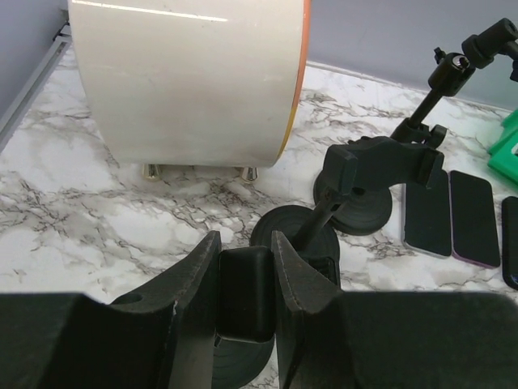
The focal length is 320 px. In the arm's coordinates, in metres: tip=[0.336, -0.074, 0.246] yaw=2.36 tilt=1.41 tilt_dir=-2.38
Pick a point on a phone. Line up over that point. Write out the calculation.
Phone: pixel (473, 219)
Going straight down, the gripper lands at: (215, 321)
Error right in the picture: about 0.359 m
Error up in the picture: about 0.146 m
Picture right, in the arm's axes = (cos(yaw), sin(yaw)) = (cos(2.36), sin(2.36)) = (-0.710, 0.704)
Picture up, in the arm's axes = (-sin(yaw), cos(yaw)) = (-0.704, -0.710)
Move = error right * picture right + error up * picture up = 0.359 * (-0.710, 0.704) + 0.146 * (-0.704, -0.710) = (-0.358, 0.149) m
Target = tip + move = (0.336, -0.074) + (-0.358, 0.149) = (-0.022, 0.075) m
Length of the move = sqrt((-0.358)^2 + 0.149^2) = 0.388 m
Lined up before the move (within 0.02 m)? 0.388 >= 0.02, so no
